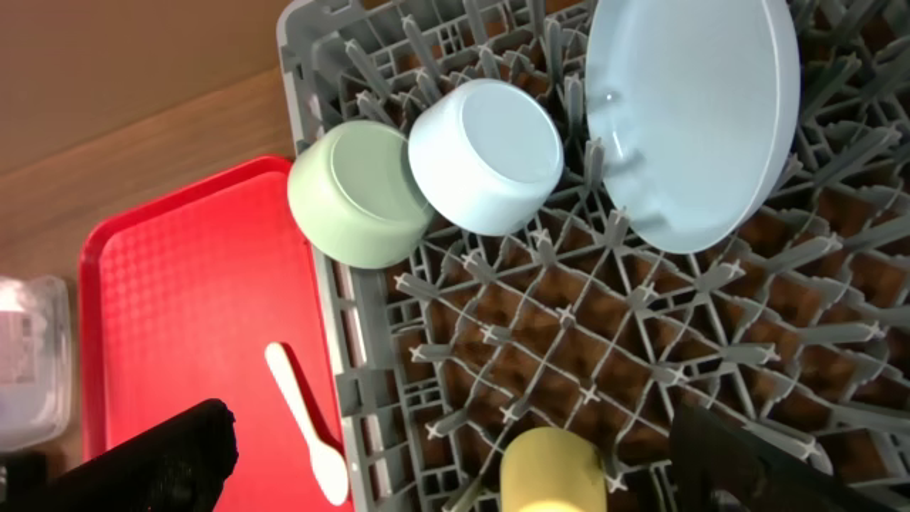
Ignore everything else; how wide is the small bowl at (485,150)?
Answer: around 10.9 centimeters
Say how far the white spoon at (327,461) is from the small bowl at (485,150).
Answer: around 29.8 centimeters
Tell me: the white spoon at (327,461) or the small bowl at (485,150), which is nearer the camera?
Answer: the small bowl
